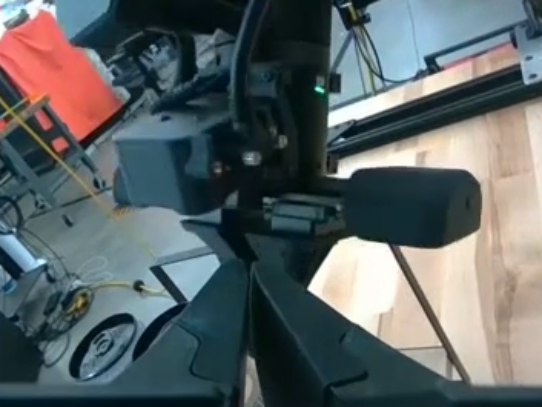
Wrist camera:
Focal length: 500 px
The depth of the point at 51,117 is 14.7ft.
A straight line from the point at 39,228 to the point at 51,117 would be 3.5ft long.
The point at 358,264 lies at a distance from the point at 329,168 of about 1.1ft.
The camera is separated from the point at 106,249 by 10.9ft.
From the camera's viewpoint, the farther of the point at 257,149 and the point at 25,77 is the point at 25,77.
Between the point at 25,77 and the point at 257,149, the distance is 17.2ft.
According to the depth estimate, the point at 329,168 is 0.9ft from the camera.
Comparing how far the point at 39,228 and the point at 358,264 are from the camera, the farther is the point at 39,228.
